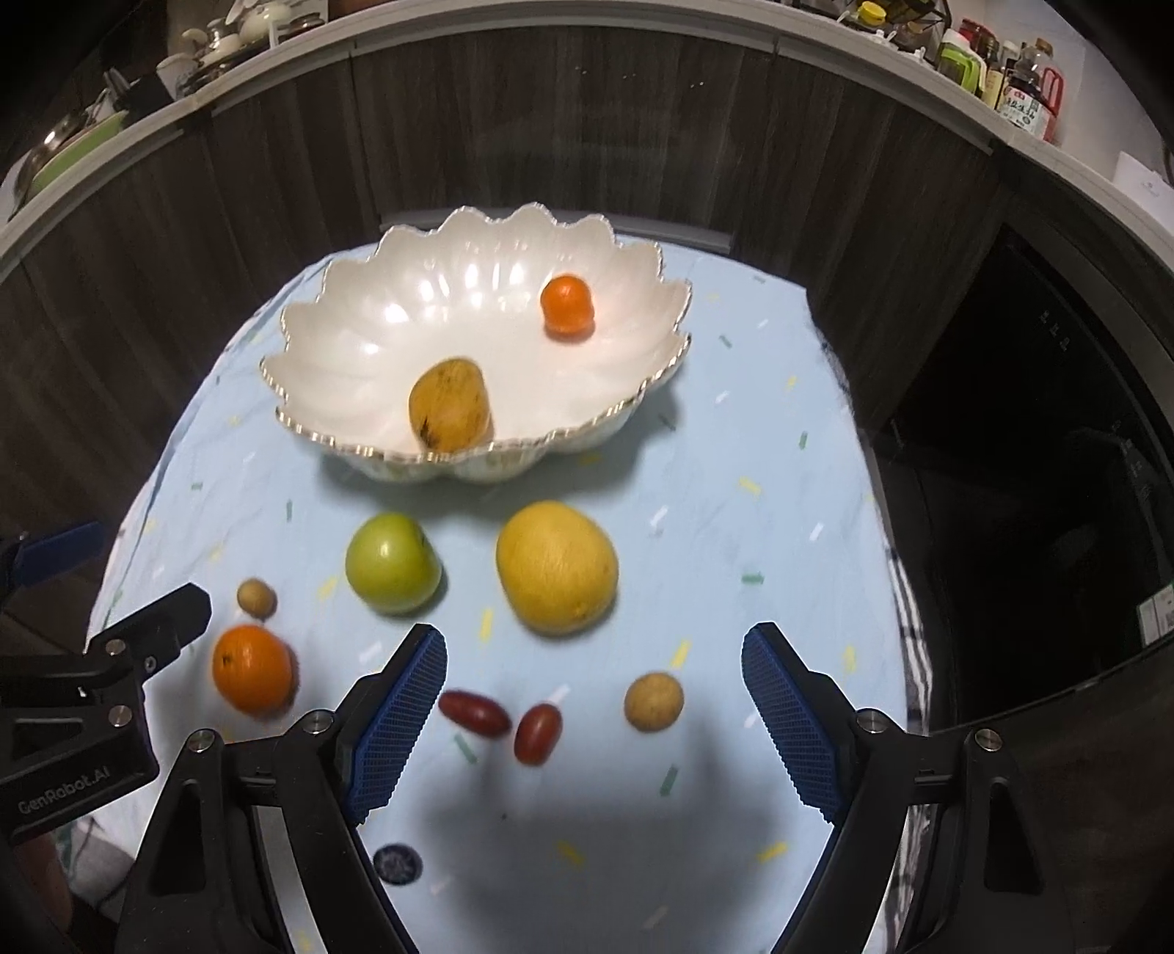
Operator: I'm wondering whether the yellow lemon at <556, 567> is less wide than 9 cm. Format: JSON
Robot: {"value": true}
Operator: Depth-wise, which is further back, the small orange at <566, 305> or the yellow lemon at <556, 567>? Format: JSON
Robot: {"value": "small orange"}
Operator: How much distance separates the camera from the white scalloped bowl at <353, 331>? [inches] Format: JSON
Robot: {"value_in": 11.8}
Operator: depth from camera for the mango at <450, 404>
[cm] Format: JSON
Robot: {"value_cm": 23.7}
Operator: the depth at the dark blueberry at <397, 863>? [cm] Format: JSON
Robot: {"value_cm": 13.9}
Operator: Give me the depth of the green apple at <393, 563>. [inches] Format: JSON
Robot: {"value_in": 7.5}
